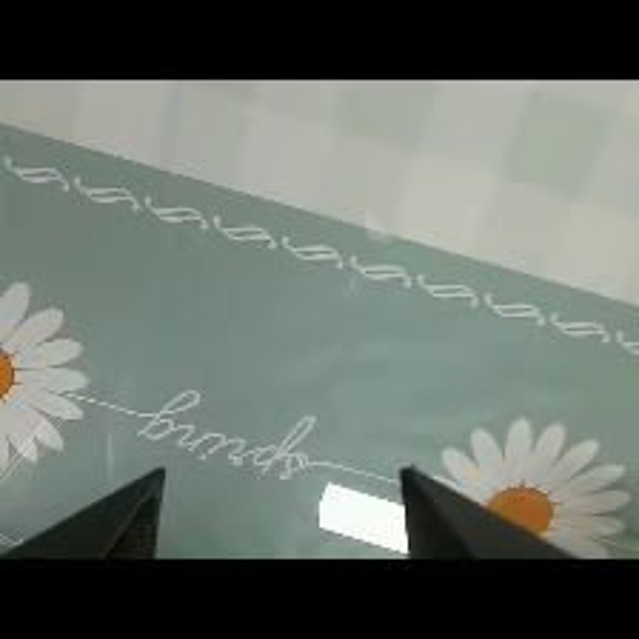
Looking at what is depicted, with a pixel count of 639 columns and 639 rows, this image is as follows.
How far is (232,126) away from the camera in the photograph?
0.313 m

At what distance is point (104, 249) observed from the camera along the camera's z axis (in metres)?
0.344

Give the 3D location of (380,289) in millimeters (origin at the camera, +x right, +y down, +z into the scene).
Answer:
(54, -34, 339)

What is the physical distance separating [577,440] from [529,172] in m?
0.152

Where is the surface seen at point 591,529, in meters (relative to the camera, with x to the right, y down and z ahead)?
(0.184, 0.102, 0.384)

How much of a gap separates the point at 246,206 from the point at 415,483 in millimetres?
191

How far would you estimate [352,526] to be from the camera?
1.283 ft

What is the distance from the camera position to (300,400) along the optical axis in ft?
1.208

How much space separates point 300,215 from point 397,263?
5.5 cm

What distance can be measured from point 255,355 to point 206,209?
0.271ft

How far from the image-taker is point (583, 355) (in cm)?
34.5

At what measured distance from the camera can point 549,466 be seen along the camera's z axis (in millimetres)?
371

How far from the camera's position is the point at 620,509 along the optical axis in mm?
378

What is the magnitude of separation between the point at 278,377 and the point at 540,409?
0.476 feet

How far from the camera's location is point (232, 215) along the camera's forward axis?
331 millimetres

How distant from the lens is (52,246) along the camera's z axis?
0.346 meters

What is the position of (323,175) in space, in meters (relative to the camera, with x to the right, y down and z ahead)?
(0.023, -0.088, 0.318)

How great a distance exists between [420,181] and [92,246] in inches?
6.73
